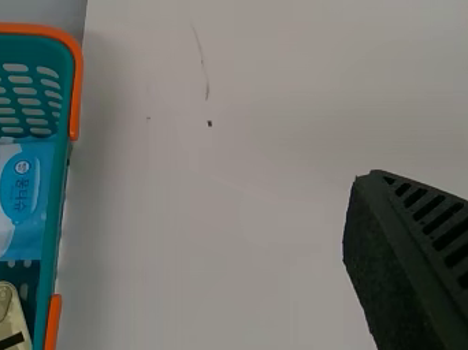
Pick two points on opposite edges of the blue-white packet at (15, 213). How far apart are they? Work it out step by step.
True size ≈ 13.3 cm
Endpoints: (10, 260), (23, 140)
Apparent size = √((23 - 10)² + (260 - 140)²) = 121 px
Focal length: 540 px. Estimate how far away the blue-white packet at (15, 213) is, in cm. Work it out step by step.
Distance = focal length × true size / apparent size = 540 × 13.3 / 121 = 59.4 cm
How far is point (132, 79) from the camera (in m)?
0.527
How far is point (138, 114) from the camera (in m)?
0.509
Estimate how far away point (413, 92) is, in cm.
52.2
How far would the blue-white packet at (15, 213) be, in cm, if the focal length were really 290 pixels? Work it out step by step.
Distance = focal length × true size / apparent size = 290 × 13.3 / 121 = 31.9 cm
